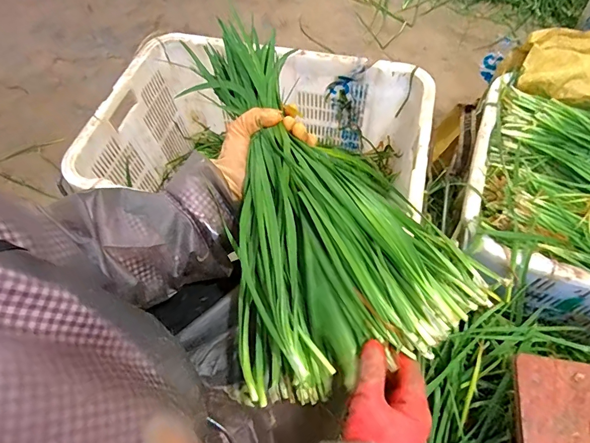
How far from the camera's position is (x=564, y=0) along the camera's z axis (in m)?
1.564

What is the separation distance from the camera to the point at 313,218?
403 millimetres

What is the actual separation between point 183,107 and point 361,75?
50.8 centimetres

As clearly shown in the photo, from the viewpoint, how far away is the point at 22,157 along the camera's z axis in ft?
4.191

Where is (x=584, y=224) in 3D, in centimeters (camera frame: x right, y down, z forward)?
(47.8, 0.5, 64.4)

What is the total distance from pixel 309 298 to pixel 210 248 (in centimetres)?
13.2

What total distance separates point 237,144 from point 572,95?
0.769m

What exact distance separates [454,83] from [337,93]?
684 millimetres

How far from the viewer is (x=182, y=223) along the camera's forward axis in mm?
422

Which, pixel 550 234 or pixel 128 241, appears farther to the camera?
pixel 550 234

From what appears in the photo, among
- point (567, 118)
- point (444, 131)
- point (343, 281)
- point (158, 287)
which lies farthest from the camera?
point (444, 131)

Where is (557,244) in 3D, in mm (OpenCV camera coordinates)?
(412, 36, 614)

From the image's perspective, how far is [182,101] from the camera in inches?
43.02

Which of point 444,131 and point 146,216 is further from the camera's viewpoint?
point 444,131

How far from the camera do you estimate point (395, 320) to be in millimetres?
359

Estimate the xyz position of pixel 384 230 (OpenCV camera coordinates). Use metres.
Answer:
(0.088, 0.009, 0.385)

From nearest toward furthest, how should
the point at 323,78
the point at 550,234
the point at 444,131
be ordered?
the point at 550,234
the point at 323,78
the point at 444,131

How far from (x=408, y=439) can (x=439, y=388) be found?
12.65 inches

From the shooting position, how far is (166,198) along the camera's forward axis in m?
0.426

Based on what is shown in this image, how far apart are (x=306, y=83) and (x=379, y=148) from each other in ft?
0.892

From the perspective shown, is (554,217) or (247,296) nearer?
(247,296)

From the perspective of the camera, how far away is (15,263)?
0.216 m

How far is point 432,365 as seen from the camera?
2.015 ft
